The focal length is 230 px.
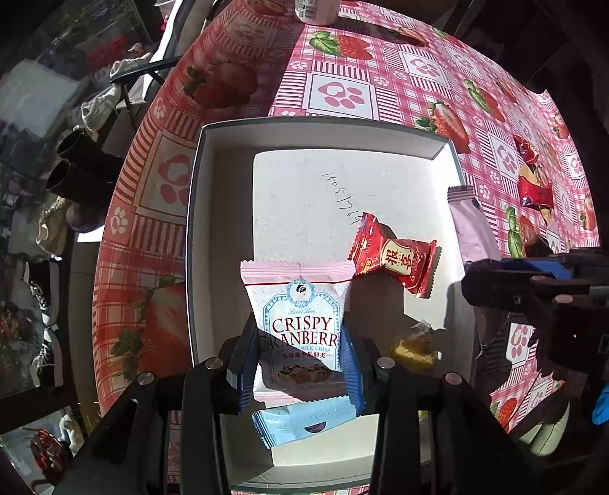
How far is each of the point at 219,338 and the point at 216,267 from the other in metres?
0.05

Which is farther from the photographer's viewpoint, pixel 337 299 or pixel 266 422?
pixel 266 422

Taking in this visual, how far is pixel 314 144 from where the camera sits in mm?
178

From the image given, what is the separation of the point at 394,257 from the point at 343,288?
0.173 ft

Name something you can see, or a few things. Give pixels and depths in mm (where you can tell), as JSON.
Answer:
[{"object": "small yellow snack", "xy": [415, 347], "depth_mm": 154}, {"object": "light blue packet", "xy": [301, 423], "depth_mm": 144}, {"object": "mauve packet", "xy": [472, 225]}, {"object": "shallow white box", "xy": [198, 213], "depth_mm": 147}, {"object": "red wrapped candy", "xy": [396, 259], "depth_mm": 146}]

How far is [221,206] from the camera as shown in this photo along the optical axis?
0.17 meters

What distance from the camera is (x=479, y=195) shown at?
0.20m

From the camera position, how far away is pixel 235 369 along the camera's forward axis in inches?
2.93

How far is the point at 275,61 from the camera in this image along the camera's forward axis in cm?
20.1

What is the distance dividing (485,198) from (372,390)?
0.821 ft

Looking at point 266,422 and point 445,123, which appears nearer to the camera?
point 266,422

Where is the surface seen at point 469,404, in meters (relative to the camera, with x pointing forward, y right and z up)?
(0.051, 0.057, -0.049)

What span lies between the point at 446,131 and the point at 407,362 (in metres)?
0.24

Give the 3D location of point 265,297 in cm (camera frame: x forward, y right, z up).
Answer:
(11.3, -1.6, -1.9)

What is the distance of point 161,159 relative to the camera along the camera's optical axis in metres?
0.15

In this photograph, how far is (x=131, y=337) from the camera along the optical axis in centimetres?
13.0

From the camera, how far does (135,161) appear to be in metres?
0.12

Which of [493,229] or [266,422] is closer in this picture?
[266,422]
